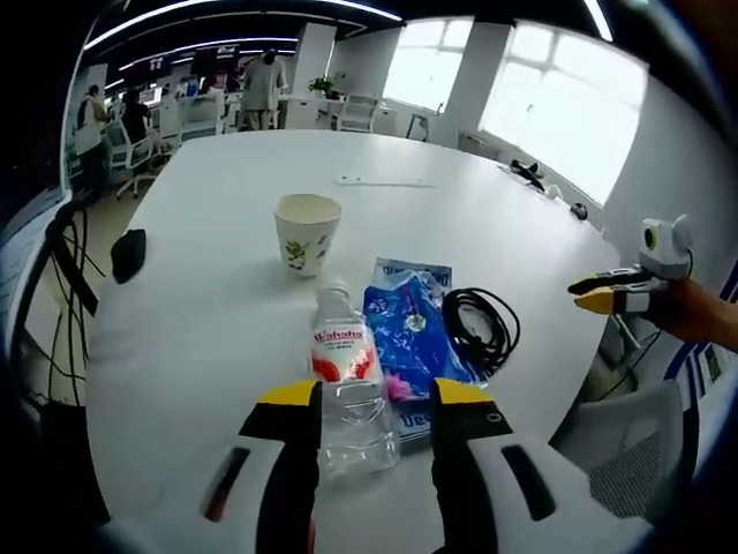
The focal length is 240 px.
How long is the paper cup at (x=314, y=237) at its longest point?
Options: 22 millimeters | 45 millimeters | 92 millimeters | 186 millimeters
92 millimeters
